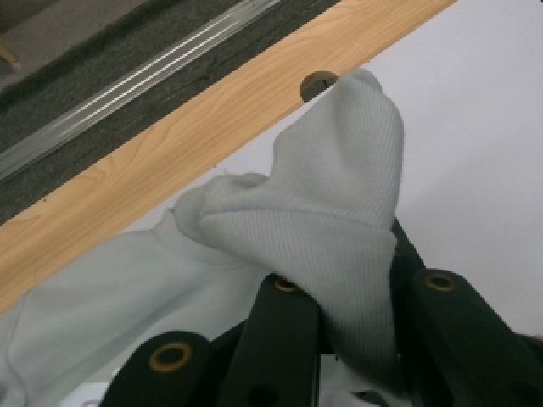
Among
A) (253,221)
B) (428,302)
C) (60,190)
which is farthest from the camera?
(60,190)

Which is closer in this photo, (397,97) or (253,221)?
(253,221)

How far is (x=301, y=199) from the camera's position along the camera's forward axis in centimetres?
8.5

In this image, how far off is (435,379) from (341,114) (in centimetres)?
6.7

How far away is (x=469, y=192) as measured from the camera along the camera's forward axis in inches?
13.27

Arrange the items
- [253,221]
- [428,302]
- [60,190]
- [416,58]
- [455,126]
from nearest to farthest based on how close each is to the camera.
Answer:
[428,302] → [253,221] → [455,126] → [416,58] → [60,190]

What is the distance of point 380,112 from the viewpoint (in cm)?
9.3

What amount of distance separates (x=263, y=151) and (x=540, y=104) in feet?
0.941

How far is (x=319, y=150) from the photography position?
0.311ft

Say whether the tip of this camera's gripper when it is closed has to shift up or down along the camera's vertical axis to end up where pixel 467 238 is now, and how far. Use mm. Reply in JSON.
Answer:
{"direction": "down", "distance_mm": 25}

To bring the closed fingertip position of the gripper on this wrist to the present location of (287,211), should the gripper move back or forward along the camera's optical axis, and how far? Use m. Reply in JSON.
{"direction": "back", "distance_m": 0.028}

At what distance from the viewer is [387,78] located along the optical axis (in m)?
0.382

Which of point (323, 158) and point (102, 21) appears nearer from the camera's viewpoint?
point (323, 158)

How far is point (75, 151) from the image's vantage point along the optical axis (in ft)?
3.858

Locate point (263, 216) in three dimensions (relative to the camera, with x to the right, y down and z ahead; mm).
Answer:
(-2, 3, 87)

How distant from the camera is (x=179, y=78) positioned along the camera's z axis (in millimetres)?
1198

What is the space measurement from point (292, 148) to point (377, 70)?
332mm

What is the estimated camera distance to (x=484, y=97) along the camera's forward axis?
0.361m

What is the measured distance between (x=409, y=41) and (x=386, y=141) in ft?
1.190

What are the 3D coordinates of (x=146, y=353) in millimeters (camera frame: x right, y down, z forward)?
(-20, 25, 63)

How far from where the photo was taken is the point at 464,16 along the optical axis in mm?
389

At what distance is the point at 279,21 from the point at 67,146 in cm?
77.7

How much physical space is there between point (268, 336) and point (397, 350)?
3.2 centimetres

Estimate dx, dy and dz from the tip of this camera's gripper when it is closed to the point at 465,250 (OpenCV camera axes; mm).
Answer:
(159, 35, 211)

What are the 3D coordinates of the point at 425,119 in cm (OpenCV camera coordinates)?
(15.7, -8.6, 36.4)

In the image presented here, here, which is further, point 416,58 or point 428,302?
point 416,58

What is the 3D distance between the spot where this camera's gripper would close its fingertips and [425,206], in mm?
261
